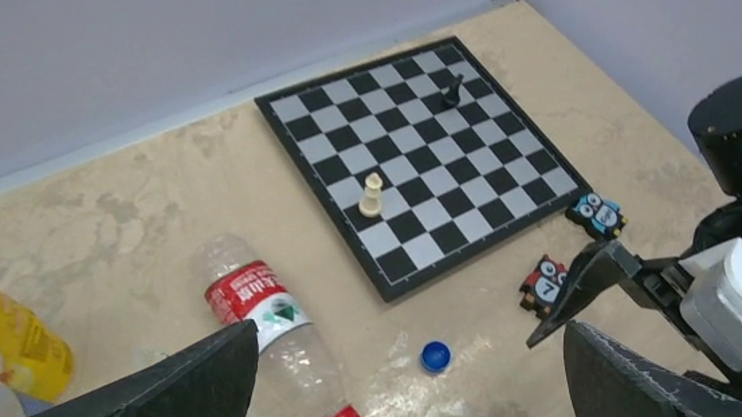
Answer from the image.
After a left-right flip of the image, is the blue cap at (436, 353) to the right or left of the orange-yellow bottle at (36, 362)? left
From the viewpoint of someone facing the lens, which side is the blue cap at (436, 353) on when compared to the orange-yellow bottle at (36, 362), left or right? left
